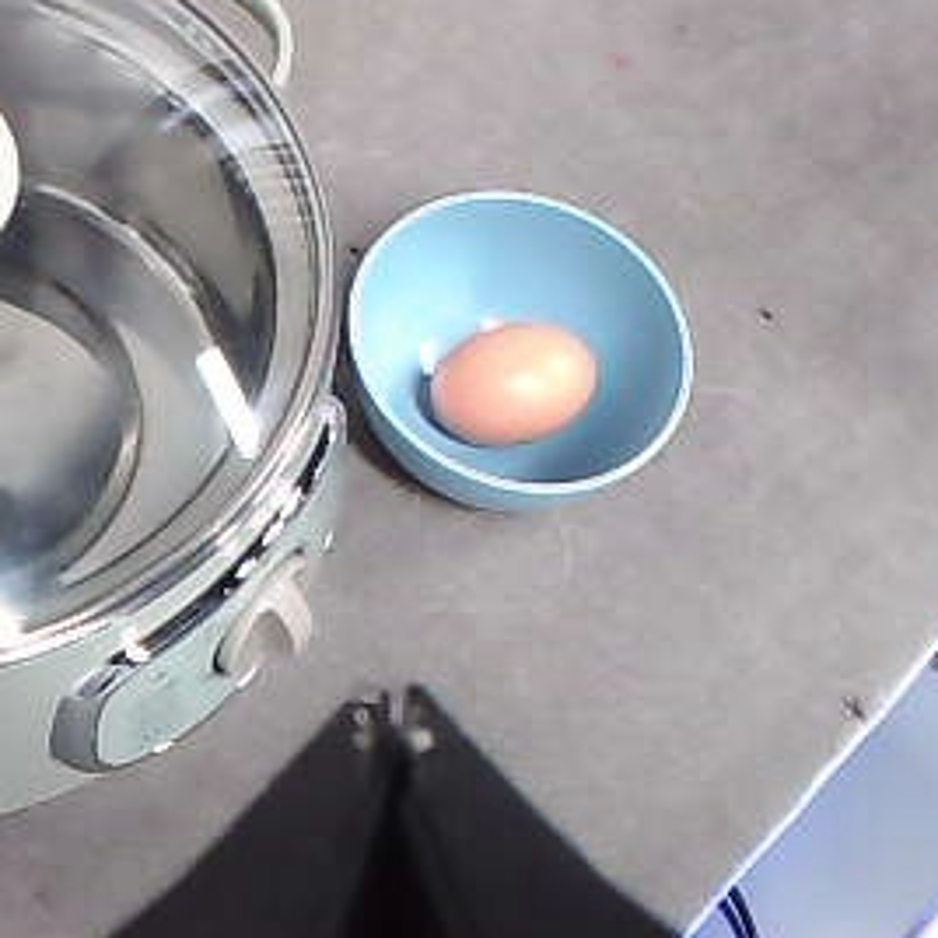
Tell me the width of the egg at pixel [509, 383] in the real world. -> about 2.3 inches
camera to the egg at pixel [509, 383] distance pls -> about 21.2 inches
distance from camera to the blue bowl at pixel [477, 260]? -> about 22.7 inches
